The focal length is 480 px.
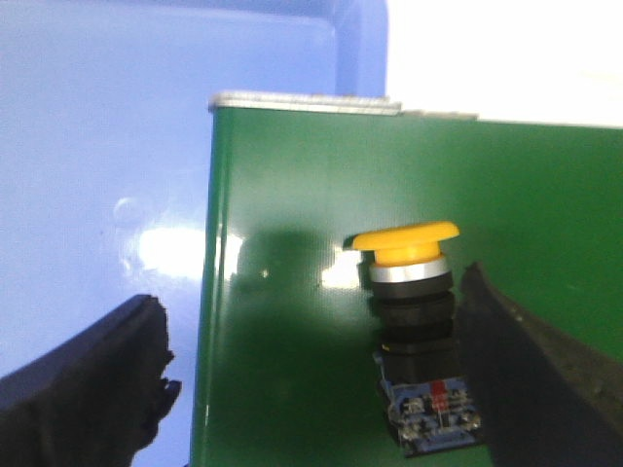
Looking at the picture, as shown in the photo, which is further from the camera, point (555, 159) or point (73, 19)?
point (73, 19)

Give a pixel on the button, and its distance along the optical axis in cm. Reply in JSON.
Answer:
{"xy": [414, 310], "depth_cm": 17.1}

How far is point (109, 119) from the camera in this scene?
0.860ft

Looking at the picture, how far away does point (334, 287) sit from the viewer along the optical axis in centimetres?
19.4

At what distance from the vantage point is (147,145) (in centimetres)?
26.2

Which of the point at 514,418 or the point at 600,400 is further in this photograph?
the point at 514,418

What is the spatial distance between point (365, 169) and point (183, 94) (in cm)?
12.3

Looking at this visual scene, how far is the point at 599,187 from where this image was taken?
0.20 m

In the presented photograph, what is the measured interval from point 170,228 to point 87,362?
18.2cm

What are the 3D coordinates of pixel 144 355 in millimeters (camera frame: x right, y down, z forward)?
(-36, 30, 102)

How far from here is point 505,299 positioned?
101 millimetres

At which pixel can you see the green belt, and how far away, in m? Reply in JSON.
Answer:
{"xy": [293, 369], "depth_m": 0.190}

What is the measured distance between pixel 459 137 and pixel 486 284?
10.7 cm

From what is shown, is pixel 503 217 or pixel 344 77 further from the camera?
pixel 344 77

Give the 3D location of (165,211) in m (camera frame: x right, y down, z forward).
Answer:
(-0.079, 0.000, 0.259)

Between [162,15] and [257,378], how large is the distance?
199 mm

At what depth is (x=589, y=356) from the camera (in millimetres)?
80

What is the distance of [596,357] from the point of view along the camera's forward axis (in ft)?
0.26

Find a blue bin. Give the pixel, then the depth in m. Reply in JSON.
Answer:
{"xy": [97, 146], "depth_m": 0.261}

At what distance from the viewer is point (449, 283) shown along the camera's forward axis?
174mm
